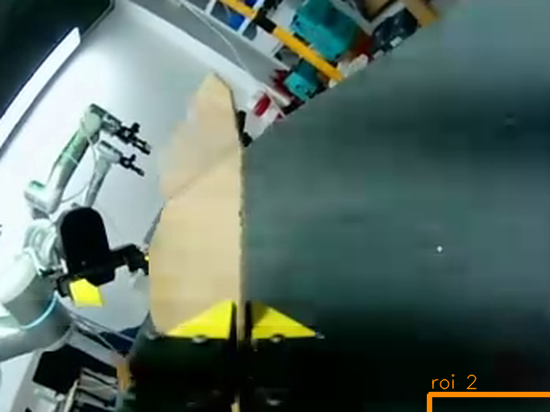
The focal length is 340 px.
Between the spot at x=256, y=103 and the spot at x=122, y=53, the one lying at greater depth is the spot at x=256, y=103.
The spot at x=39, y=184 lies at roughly 1.12 metres from the camera.
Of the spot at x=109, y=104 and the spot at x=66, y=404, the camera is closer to the spot at x=66, y=404.
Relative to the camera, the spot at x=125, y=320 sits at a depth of 2.92 metres.
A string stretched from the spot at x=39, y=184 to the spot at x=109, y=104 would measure 2.22 metres.
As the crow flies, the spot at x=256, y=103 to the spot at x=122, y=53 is 1.63 metres.
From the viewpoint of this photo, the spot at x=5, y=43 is 2.37 metres away.
